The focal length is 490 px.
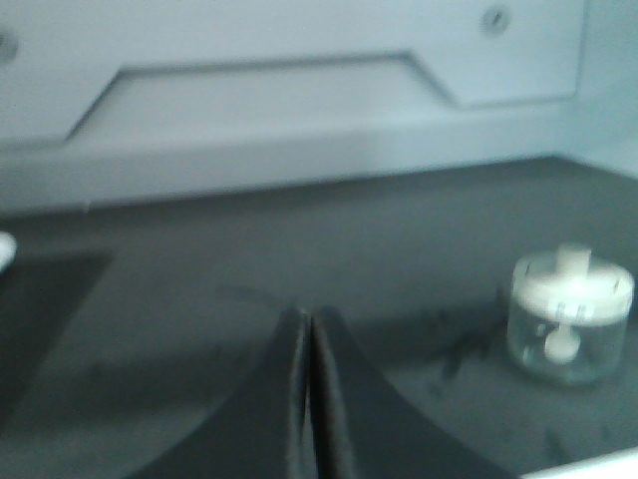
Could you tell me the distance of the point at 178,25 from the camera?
0.818 meters

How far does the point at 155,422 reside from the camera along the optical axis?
370 millimetres

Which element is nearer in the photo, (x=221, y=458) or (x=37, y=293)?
(x=221, y=458)

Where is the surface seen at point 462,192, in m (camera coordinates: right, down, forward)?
(0.269, -0.045, 0.862)

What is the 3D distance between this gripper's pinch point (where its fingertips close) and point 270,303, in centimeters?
41.5

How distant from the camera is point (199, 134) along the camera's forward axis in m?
0.905

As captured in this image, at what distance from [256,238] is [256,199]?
0.192m

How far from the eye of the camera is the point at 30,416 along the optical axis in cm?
38.3

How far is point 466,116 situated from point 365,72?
0.781 feet

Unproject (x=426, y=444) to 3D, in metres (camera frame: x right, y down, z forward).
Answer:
(0.015, 0.030, 0.065)

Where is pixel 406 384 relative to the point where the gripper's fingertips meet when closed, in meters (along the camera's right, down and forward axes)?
(0.078, 0.103, 0.273)

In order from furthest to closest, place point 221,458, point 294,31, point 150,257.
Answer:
point 294,31, point 150,257, point 221,458

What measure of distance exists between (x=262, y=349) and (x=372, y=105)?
2.076 ft

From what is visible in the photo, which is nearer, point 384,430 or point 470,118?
point 384,430

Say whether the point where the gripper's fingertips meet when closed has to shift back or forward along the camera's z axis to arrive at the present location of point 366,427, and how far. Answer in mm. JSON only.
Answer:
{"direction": "back", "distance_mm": 51}

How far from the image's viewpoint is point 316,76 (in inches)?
36.03

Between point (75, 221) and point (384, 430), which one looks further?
point (75, 221)

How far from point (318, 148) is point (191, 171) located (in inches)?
9.72

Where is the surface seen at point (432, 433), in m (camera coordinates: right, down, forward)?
(0.017, 0.030, 0.068)

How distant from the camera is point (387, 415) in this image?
0.238 feet

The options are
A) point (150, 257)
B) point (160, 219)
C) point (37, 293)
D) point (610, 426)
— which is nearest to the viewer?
point (610, 426)

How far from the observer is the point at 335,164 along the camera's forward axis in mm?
981

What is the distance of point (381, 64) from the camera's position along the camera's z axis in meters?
0.934

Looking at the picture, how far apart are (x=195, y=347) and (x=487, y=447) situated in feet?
0.857

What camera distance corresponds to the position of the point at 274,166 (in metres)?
0.956

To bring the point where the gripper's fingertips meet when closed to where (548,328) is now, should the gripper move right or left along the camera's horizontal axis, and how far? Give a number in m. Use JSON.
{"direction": "right", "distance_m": 0.177}

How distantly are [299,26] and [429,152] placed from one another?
0.367 metres
